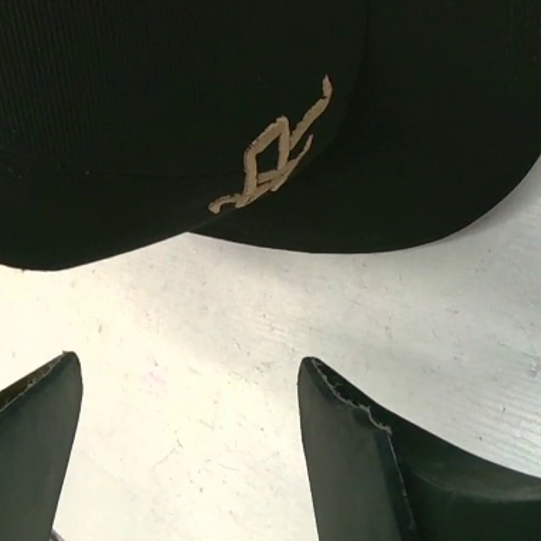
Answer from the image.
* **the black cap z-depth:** 117 millimetres
